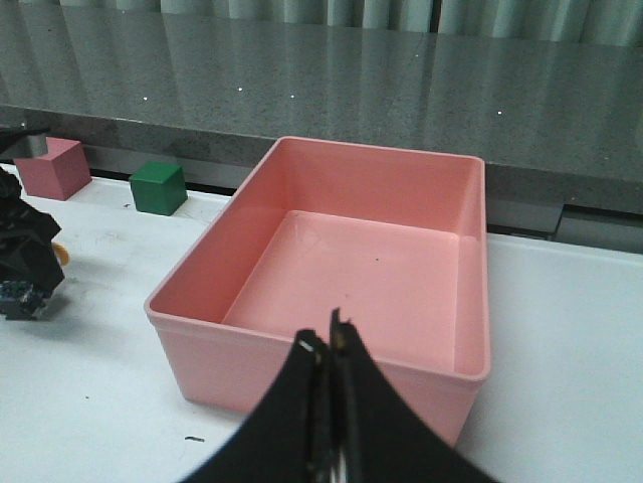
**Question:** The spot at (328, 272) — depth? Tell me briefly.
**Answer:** The camera is separated from the spot at (328, 272) by 54.2 centimeters.

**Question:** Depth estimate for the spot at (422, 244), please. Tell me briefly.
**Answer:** In camera coordinates, the spot at (422, 244) has a depth of 58.6 centimeters.

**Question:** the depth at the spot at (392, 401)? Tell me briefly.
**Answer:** Along the camera's viewing axis, the spot at (392, 401) is 8.1 centimeters out.

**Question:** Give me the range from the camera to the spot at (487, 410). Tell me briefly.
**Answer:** The z-distance from the camera to the spot at (487, 410) is 40.4 centimeters.

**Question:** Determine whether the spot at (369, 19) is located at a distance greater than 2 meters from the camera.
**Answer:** No

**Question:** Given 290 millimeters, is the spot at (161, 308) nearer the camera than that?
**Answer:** No

